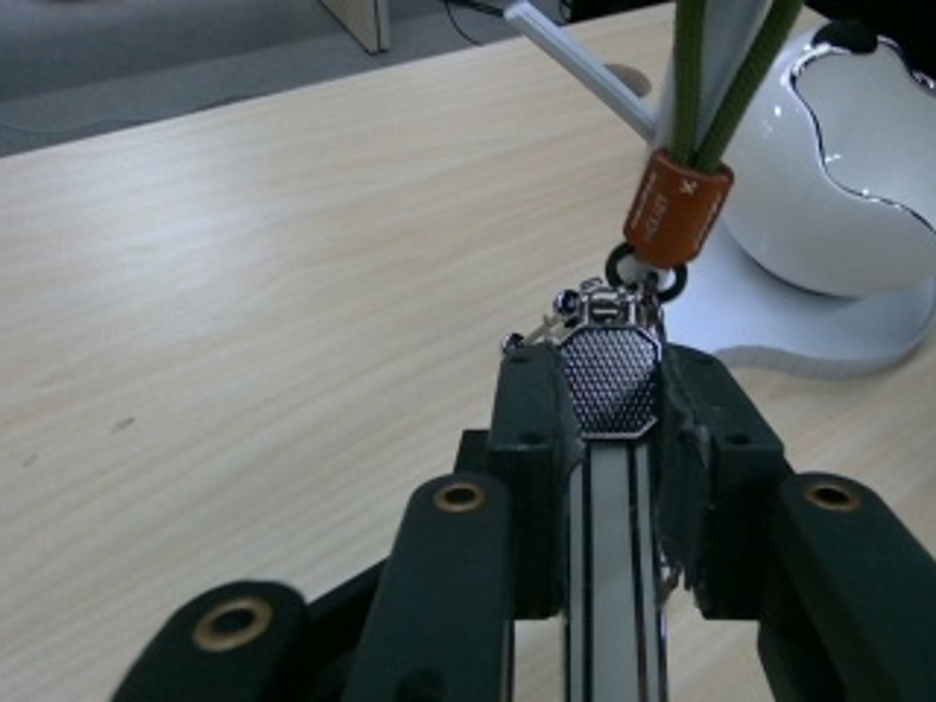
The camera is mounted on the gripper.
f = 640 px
Prompt: Hit the bowl seen at column 814, row 188 sideways toward the farthest side edge of the frame. Which way is that, left or right?
Response: Left.

Prompt: Starting at the camera, which would the arm touch after the shorter straight move, the orange clasp or the key fob?
Response: The key fob.

Prompt: Nudging the bowl seen at column 814, row 188 so it sits nearer the image's vertical centre line means moving it which way, right or left?
Response: Left.

Prompt: Moving straight at a fixed speed, which of the orange clasp or the key fob would take the camera more seconds to touch?
Response: The orange clasp.

